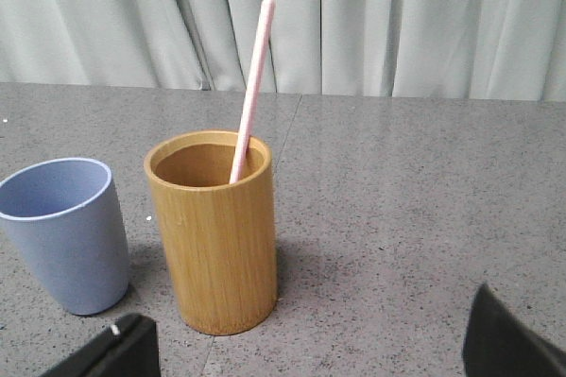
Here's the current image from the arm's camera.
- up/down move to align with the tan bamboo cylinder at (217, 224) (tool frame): 3.5 cm down
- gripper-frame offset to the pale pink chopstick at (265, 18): 2.5 cm to the left, 8.4 cm up and 22.0 cm forward
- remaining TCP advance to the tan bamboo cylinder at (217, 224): 16.9 cm
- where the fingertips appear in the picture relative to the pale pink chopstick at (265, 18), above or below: below
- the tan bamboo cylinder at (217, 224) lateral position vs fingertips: 5.5 cm to the left
